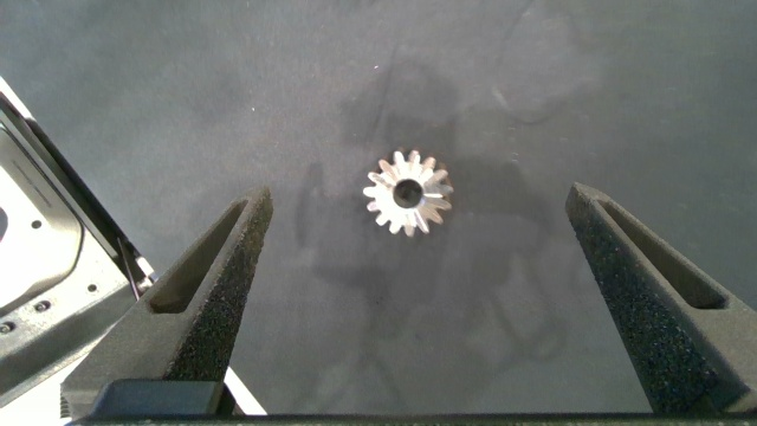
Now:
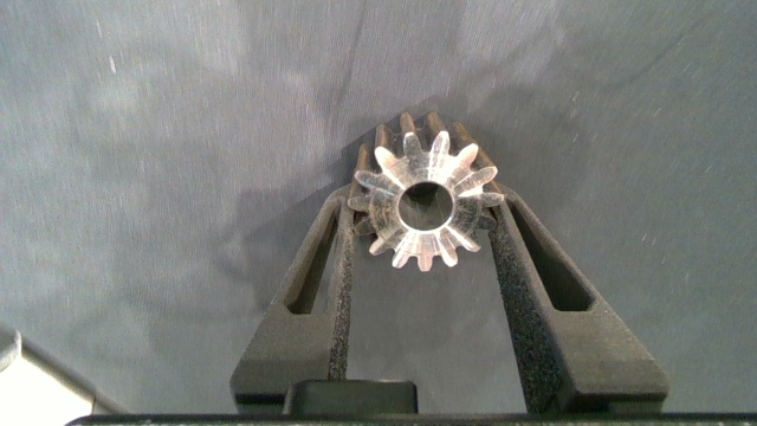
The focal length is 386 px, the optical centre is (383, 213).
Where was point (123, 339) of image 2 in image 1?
hidden
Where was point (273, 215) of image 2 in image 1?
[328, 199]
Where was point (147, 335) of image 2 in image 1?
hidden
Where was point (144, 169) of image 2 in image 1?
[259, 167]
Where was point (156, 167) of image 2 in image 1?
[266, 166]
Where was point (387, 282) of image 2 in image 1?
[391, 246]
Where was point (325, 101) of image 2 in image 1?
[364, 131]
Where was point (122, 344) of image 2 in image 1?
hidden
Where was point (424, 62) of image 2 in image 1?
[419, 111]
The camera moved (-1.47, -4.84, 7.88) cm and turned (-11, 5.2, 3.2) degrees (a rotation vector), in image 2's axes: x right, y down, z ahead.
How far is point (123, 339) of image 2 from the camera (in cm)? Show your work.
In image 1: hidden, so can't triangulate
Depth ≈ 15.8 cm
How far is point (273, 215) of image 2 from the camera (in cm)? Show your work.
In image 1: (328, 199)
Lens distortion: small
Without the rotation = (328, 199) rotated by (11, -5.2, -3.2) degrees = (287, 127)
Shift in y = 127 - 215 = -88 px
Pixels from centre = 127 - 213 = -86 px
Depth = (focal length * move down - pixels from centre * move ahead) / shift = (386 * (-4.84) - (-86) * 7.88) / (-88) = (-1868.24 - (-677.68)) / (-88) = -1190.56 / (-88) = 13.5 cm
